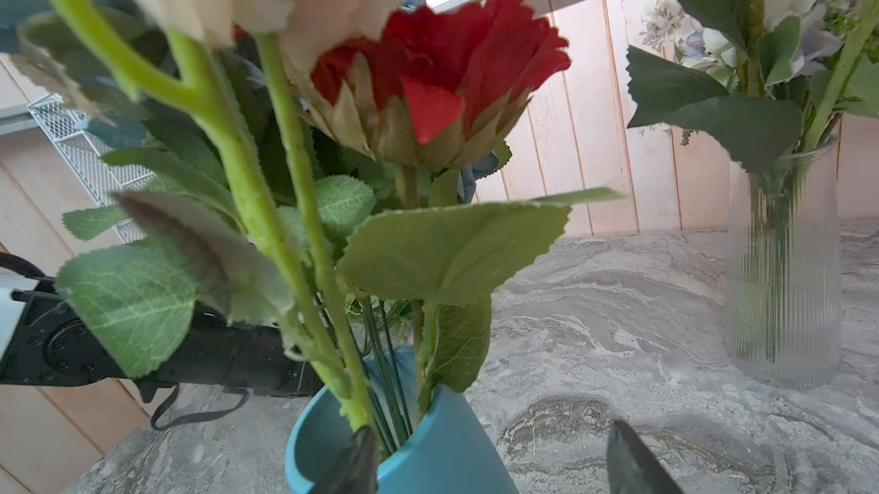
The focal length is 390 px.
Suppose a cable pulls the vase seen at x=784, y=242 and the broad leaf seen at x=436, y=254 toward the lens at the same speed. Does the broad leaf seen at x=436, y=254 arrive first?
Answer:
yes
Which side, right or left, should the arm veer to deliberately nudge the vase seen at x=784, y=242?
Answer:
right
When the gripper slides sideways to push the vase seen at x=784, y=242, which side of the gripper trails, left or right, from the camera's view?
Answer:
left
If the vase seen at x=784, y=242 gets picked up only if it is not closer to the camera than the broad leaf seen at x=436, y=254, does the vase seen at x=784, y=242 get picked up?
Answer:
yes
Suppose the picture is drawn on a screen starting at its top row. Which shows up first, the vase seen at x=784, y=242 or the red bloom seen at x=483, y=53?
Answer:
the red bloom
